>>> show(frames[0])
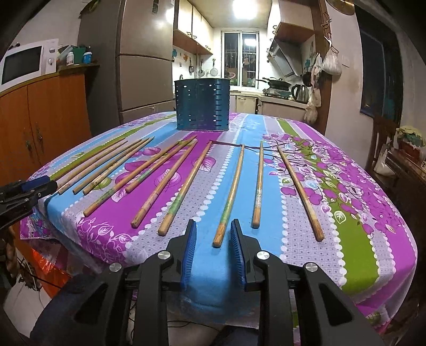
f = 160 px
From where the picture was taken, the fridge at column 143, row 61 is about 30.3 in away.
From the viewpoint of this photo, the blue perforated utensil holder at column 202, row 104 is 15.1 in away.
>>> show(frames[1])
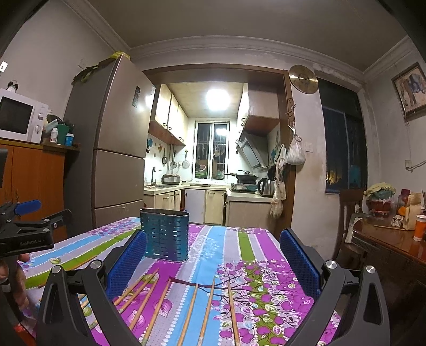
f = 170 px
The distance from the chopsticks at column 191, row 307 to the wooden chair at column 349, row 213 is 69.5 in.
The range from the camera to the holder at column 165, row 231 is 16.6 in.
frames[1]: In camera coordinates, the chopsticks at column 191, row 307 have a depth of 9.1 in.
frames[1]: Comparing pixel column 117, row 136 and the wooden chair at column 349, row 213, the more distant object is the wooden chair at column 349, row 213.
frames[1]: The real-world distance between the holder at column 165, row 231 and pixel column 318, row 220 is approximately 58.3 in.
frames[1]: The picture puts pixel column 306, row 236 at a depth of 51.6 in.
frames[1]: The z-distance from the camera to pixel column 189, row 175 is 142.6 in.
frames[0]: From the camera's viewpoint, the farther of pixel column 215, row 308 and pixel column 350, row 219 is pixel column 350, row 219.
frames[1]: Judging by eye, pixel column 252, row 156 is 99.9 in from the camera.
